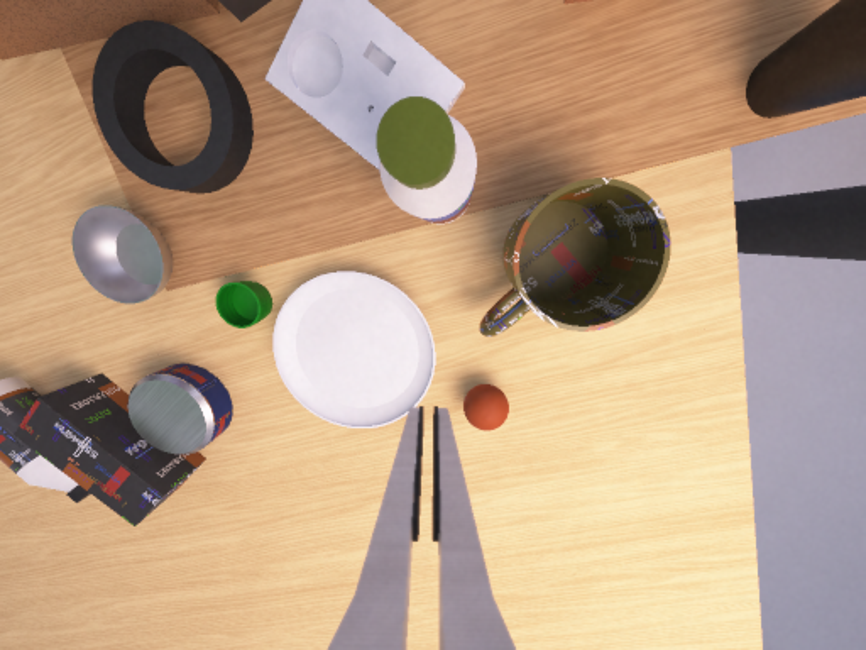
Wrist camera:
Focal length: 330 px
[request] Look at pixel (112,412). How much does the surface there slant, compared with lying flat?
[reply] Approximately 90°.
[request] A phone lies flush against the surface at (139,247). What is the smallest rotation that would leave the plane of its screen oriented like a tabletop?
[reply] Approximately 0°.
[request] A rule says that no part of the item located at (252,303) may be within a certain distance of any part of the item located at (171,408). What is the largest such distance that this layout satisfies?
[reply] Approximately 6.9 centimetres.
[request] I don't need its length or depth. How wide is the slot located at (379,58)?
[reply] Approximately 1.1 centimetres.
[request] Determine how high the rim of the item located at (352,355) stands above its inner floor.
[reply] Approximately 1.1 centimetres.
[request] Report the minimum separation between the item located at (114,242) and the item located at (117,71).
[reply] Approximately 2.9 centimetres.
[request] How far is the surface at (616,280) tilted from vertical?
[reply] Approximately 2°.
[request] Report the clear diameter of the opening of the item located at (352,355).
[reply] Approximately 14.5 centimetres.
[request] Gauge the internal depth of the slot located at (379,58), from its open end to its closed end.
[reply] Approximately 0.8 centimetres.
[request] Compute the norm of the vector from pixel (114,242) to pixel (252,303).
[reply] Approximately 13.5 centimetres.
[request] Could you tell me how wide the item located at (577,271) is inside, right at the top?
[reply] Approximately 8.3 centimetres.
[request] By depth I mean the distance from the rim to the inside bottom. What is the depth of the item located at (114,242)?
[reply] Approximately 2.3 centimetres.
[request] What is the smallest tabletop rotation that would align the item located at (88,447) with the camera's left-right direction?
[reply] Approximately 45°.
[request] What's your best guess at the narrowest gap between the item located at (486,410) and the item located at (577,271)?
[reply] Approximately 5.6 centimetres.
